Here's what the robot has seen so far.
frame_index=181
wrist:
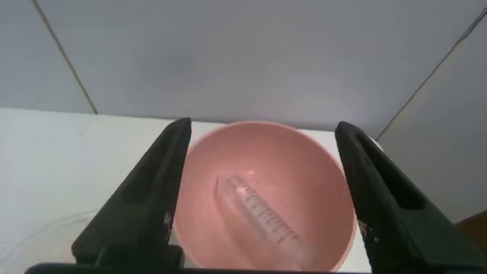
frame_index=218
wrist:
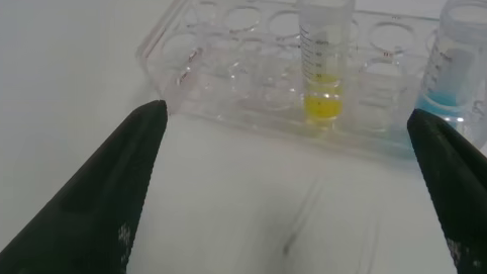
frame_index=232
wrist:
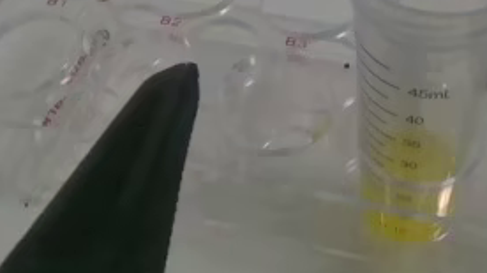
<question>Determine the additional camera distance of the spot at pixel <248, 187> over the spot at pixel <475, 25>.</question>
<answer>11.8 centimeters</answer>
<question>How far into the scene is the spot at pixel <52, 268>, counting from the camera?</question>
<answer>7.8 centimeters</answer>
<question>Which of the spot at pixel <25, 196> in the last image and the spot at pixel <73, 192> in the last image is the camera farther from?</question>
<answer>The spot at pixel <25, 196> in the last image</answer>
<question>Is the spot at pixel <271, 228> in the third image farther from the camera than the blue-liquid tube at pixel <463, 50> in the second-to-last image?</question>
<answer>Yes</answer>
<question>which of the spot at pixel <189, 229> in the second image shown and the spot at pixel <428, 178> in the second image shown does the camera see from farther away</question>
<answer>The spot at pixel <189, 229> in the second image shown</answer>
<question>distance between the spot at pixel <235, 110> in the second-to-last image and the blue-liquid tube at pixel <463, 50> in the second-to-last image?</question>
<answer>18.1 centimeters</answer>
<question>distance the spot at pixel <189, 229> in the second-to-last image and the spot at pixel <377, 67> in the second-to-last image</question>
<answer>17.8 centimeters</answer>
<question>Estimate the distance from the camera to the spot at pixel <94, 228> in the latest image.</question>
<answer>8.3 centimeters</answer>
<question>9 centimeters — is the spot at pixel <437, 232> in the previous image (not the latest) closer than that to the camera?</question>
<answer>No</answer>
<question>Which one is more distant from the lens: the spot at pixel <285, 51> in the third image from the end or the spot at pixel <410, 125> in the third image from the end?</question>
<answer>The spot at pixel <410, 125> in the third image from the end</answer>
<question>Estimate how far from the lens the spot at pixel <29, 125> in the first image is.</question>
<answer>30.6 centimeters</answer>
